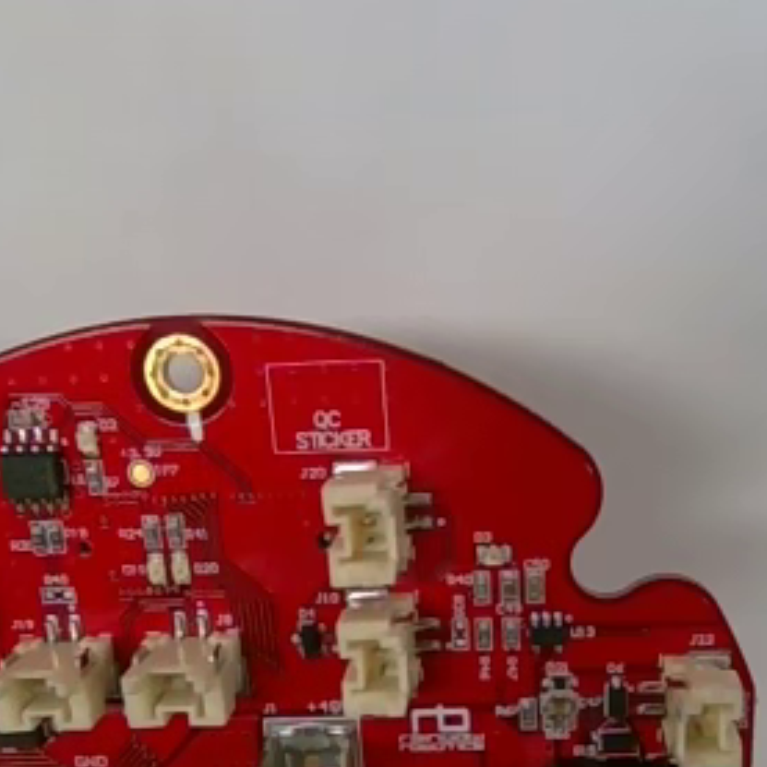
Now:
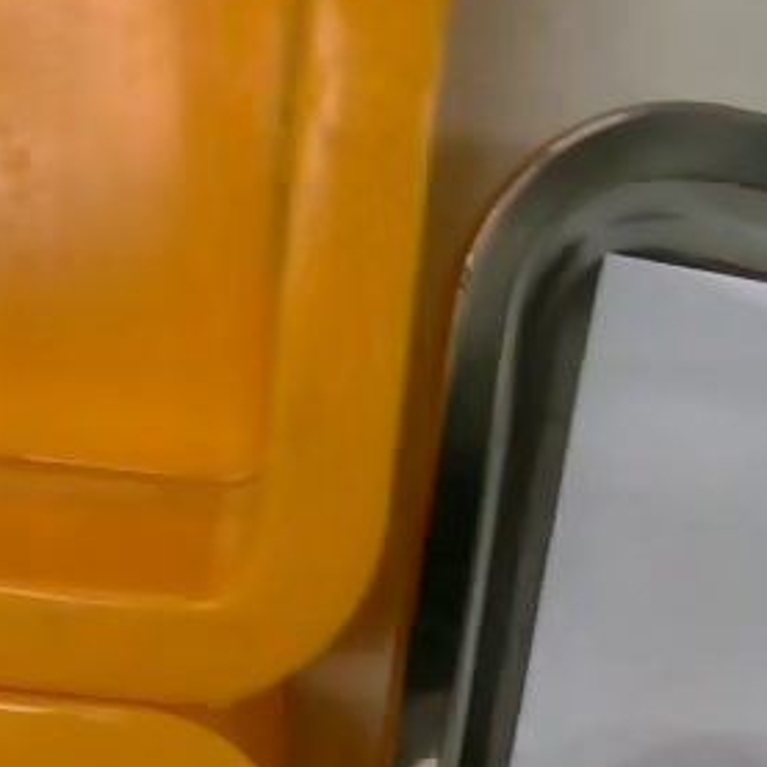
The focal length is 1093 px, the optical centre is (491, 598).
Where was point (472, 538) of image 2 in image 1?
out of view
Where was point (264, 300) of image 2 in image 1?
out of view
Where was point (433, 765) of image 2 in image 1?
out of view
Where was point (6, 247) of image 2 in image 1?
out of view
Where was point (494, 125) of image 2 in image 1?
out of view
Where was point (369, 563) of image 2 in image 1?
out of view
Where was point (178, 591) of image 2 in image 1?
out of view
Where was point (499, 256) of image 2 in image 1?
out of view
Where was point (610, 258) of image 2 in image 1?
out of view
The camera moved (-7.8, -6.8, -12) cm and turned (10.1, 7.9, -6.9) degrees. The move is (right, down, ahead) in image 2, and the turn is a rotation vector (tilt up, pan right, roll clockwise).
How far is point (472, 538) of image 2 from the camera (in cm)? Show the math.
In image 1: out of view, so can't triangulate
Estimated depth ≈ 18.7 cm
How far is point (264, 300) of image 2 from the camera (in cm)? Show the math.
In image 1: out of view, so can't triangulate
Estimated depth ≈ 19.7 cm
